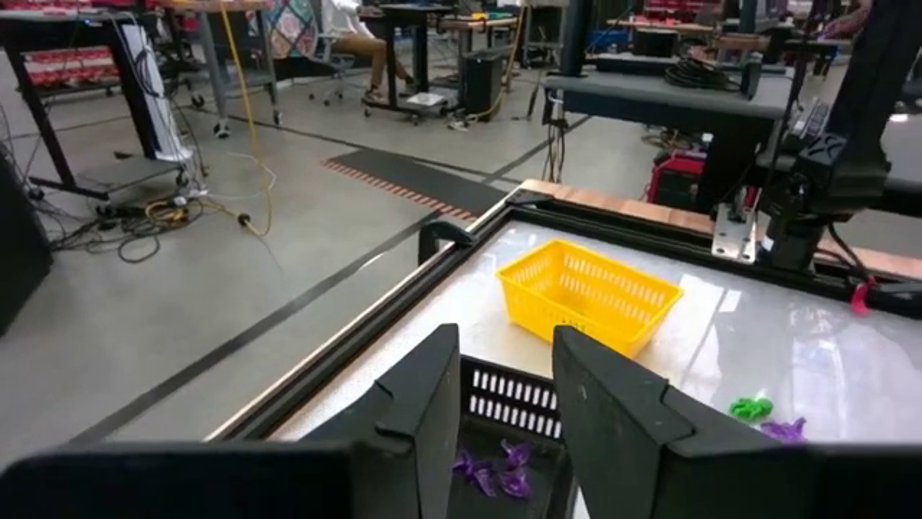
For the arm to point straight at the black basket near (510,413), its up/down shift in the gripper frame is 0.179 metres down.
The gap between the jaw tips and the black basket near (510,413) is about 0.274 metres.
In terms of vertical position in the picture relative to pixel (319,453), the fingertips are further up.
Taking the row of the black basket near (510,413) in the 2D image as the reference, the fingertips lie above it.
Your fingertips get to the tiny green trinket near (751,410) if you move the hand 0.224 metres to the right, 0.187 metres down and 0.221 metres forward.
